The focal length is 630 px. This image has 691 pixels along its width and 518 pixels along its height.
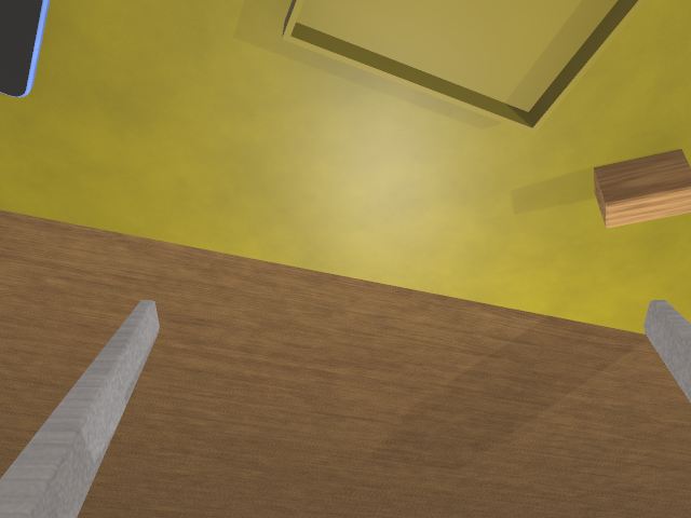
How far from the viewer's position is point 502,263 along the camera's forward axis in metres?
0.498

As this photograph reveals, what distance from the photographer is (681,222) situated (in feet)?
1.500

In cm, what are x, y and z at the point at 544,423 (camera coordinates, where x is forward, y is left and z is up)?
(234.4, -74.6, -61.6)

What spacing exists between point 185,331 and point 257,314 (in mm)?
251

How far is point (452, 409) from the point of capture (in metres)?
2.268

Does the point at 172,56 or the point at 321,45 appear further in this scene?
the point at 172,56

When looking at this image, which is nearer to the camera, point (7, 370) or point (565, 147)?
point (565, 147)

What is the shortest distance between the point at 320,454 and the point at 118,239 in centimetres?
144.6

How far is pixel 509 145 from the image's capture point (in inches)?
15.89

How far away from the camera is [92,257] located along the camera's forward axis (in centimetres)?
162.4

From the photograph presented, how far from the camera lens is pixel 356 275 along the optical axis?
1.686 ft

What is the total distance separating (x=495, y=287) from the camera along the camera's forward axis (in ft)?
1.715

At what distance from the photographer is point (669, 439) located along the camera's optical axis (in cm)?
243.5

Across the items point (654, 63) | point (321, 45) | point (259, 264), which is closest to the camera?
point (321, 45)

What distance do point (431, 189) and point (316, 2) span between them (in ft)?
0.515

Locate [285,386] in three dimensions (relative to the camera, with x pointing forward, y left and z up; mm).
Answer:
(2158, 206, -441)

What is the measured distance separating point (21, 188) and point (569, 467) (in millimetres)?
2702

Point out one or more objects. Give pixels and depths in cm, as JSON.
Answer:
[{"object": "block", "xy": [644, 188], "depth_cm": 39.2}]
